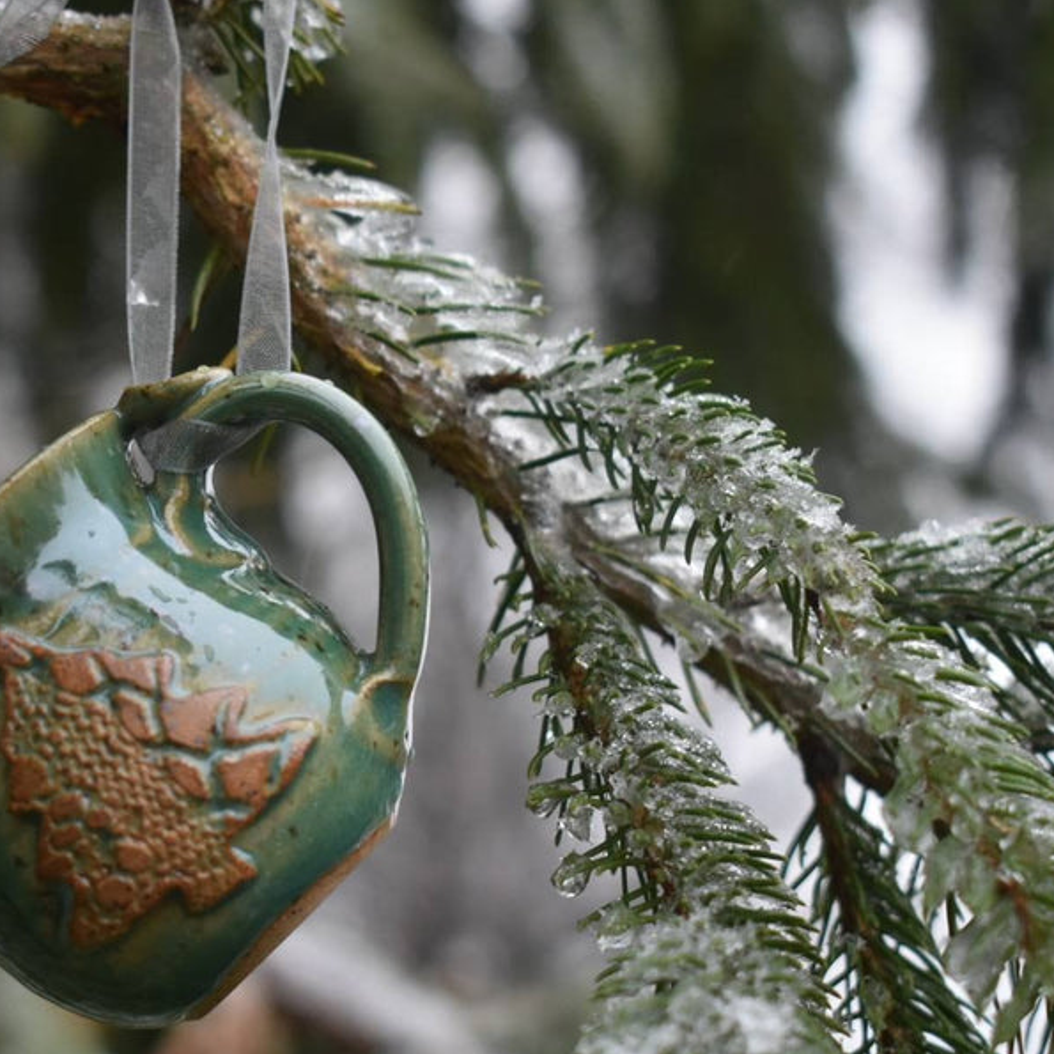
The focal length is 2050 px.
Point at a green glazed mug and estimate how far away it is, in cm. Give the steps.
Pixel: (137, 707)
Edges: (7, 966), (300, 379)
Apparent size = √((300 - 7)² + (966 - 379)²) = 656 px
Real size ≈ 7.0 cm
Depth = focal length × real size / apparent size = 2050 × 7.0 / 656 = 21.9 cm
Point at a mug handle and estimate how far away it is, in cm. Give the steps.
Pixel: (360, 454)
Edges: (209, 371), (424, 649)
Apparent size = √((424 - 209)² + (649 - 371)²) = 351 px
Real size ≈ 3.8 cm
Depth = focal length × real size / apparent size = 2050 × 3.8 / 351 = 22.2 cm
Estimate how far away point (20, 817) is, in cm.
21.8
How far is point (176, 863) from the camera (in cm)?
21.6
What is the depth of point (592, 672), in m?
0.220
